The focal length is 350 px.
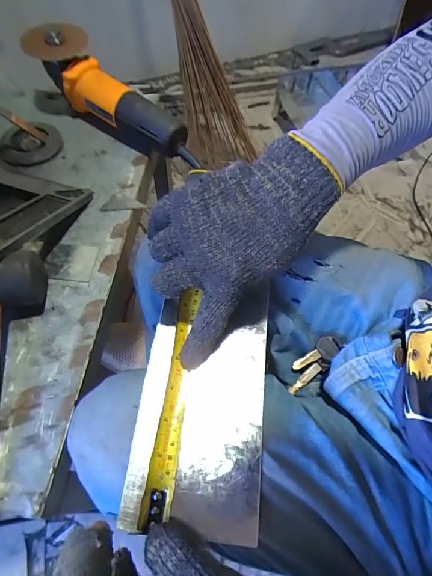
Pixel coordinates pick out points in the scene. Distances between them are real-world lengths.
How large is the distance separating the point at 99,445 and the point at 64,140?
0.47m

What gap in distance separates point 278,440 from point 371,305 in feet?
0.56

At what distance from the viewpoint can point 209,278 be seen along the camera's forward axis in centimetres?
27.0

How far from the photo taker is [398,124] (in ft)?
0.93

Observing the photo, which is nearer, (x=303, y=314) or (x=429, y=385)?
(x=429, y=385)

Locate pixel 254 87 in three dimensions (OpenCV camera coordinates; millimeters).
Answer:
(172, -891, 1549)

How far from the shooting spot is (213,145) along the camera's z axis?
1266 millimetres

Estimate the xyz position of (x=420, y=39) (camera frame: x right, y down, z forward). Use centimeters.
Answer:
(17.0, -20.7, 29.1)

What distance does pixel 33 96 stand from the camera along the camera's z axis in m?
0.59

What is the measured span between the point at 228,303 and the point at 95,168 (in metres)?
0.36

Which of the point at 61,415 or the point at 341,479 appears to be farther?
the point at 61,415

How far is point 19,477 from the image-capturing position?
0.32 meters

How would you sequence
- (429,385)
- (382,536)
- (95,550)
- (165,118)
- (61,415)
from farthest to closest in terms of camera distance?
1. (165,118)
2. (61,415)
3. (429,385)
4. (382,536)
5. (95,550)

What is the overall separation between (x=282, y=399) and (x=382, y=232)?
39.96 inches

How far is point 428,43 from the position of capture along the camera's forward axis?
0.939 ft

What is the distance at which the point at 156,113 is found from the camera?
19.99 inches

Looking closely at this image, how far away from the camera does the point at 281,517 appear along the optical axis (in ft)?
0.87

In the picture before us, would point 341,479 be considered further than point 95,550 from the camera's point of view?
Yes

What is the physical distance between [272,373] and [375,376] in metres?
0.10

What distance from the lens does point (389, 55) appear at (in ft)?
0.97

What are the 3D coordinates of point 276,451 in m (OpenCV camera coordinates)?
(0.049, 0.132, 0.281)

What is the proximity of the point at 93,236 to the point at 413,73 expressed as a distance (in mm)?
382

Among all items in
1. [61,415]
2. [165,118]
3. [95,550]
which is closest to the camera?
[95,550]
